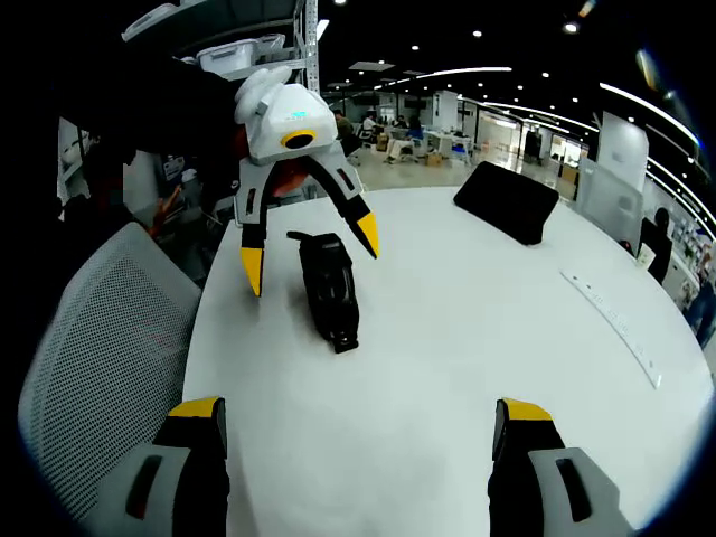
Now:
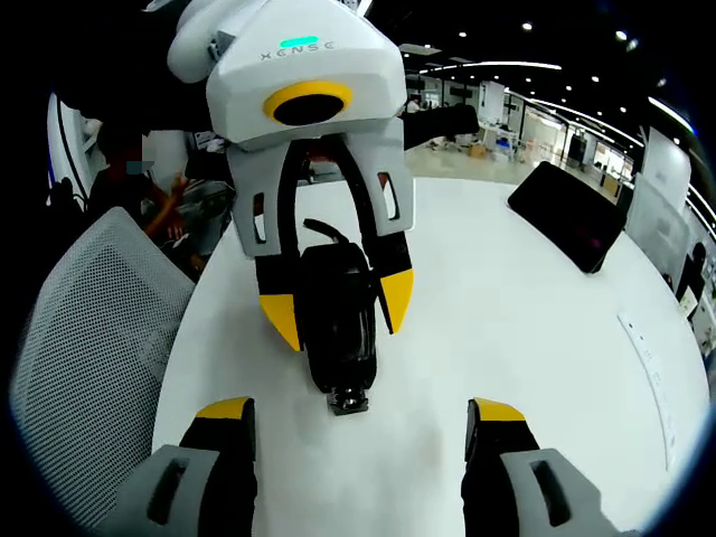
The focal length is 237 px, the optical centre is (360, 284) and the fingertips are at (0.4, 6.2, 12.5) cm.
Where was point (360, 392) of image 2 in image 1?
[350, 332]
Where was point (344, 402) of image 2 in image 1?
[340, 340]
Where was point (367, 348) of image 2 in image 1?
[353, 294]
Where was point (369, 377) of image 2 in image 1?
[355, 320]
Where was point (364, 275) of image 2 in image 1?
[341, 246]
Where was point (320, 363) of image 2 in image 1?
[322, 310]
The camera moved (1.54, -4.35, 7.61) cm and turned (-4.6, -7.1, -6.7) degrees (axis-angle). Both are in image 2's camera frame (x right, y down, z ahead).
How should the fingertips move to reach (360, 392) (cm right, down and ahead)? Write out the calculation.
Same point in image 1: (350, 332)
Lens distortion: too large to triangulate
Depth by eye: about 15.0 cm
Right of the camera: about -0.1 cm
Down from the camera: about 7.4 cm
Offset = (right, down, depth) - fingertips = (-0.1, 7.4, 15.0) - (0.4, 6.2, 12.5) = (-0.5, 1.2, 2.5) cm
Between the fingers? no
